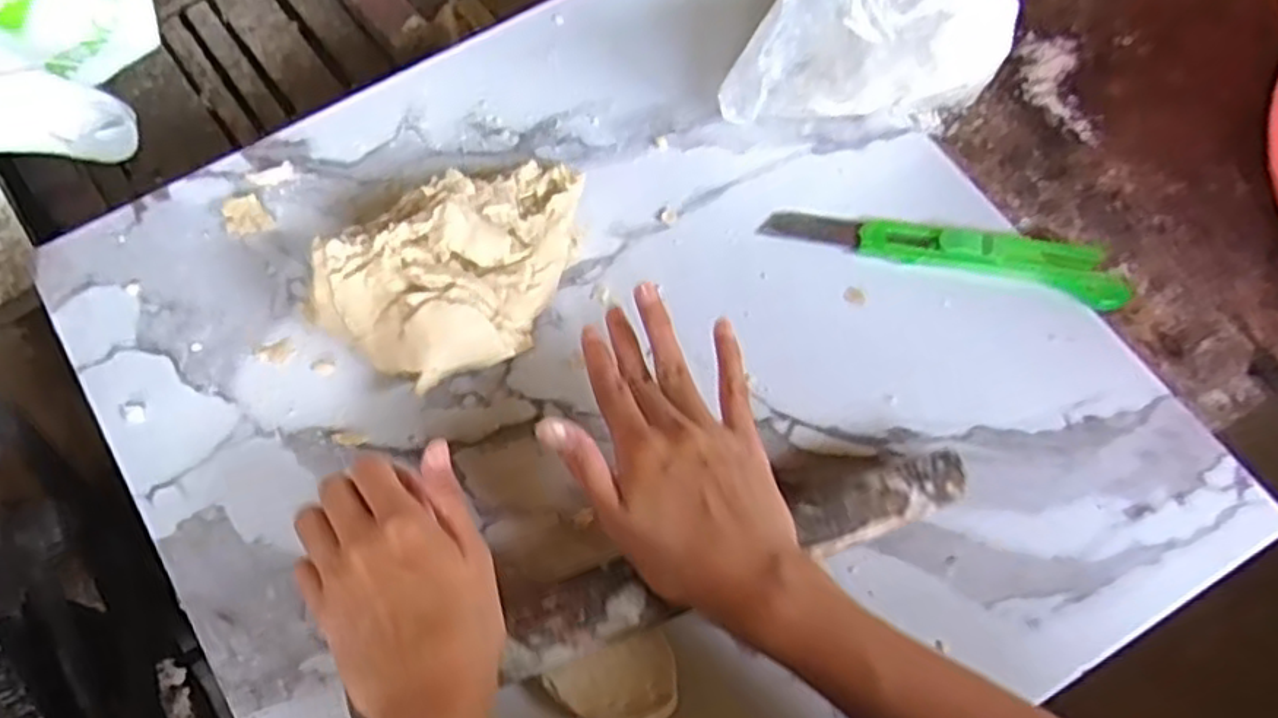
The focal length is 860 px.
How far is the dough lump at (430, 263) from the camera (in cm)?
45.4
